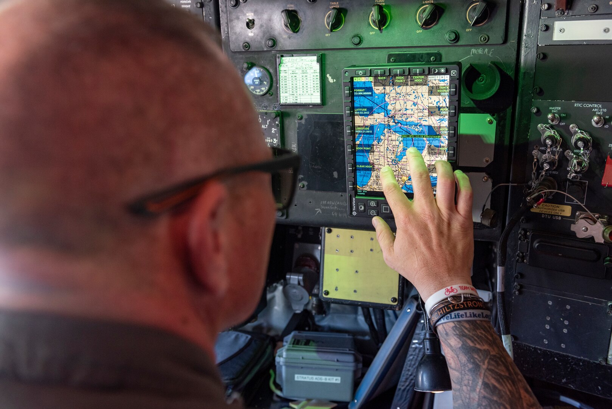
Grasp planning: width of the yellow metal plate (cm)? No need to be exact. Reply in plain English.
My estimate is 13 centimeters.
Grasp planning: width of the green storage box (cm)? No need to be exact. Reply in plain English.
My estimate is 15 centimeters.
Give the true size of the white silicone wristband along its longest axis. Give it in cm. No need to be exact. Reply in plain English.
6 centimeters, roughly.
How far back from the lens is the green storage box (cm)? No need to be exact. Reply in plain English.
It's roughly 118 centimeters from the lens.
